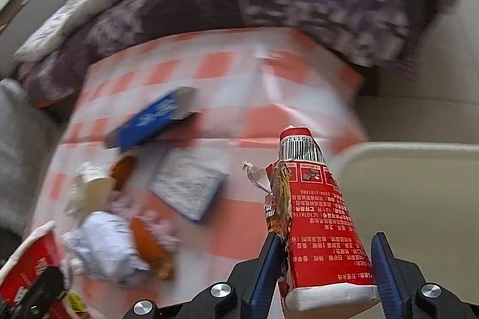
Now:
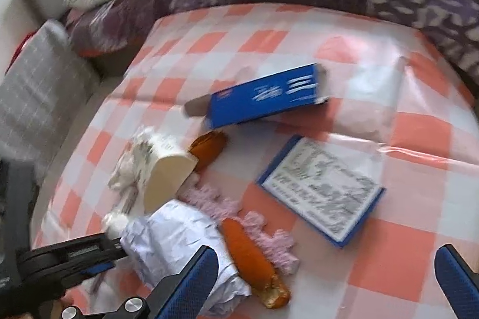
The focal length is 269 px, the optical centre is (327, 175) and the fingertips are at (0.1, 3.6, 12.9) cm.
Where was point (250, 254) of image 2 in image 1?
[146, 240]
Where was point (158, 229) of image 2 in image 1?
[88, 233]
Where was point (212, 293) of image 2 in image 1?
[119, 269]
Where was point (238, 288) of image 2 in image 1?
[134, 264]
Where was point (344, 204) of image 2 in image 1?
[196, 191]
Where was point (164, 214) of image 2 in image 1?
[91, 221]
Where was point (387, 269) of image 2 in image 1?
[234, 238]
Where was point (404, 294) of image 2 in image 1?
[249, 257]
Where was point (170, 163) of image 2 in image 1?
[95, 185]
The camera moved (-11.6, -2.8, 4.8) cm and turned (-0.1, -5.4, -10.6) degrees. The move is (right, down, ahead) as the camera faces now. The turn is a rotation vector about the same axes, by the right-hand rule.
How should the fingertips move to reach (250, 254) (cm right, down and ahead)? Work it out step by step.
Same point in image 1: (146, 240)
Lens distortion: too large to triangulate
Depth ≈ 19.1 cm
Right of the camera ≈ -5.8 cm
Down from the camera ≈ 6.0 cm
Offset = (right, down, depth) - fingertips = (-5.8, 6.0, 19.1) - (0.1, 3.6, 12.9) = (-5.9, 2.4, 6.2) cm
If I closed now, would that point be between the fingertips? no
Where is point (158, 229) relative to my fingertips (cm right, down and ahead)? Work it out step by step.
Same point in image 1: (88, 233)
Lens distortion: too large to triangulate
Depth ≈ 17.1 cm
Right of the camera ≈ -12.8 cm
Down from the camera ≈ 4.1 cm
Offset = (right, down, depth) - fingertips = (-12.8, 4.1, 17.1) - (0.1, 3.6, 12.9) = (-12.9, 0.5, 4.2) cm
If I closed now, would that point be between the fingertips? no
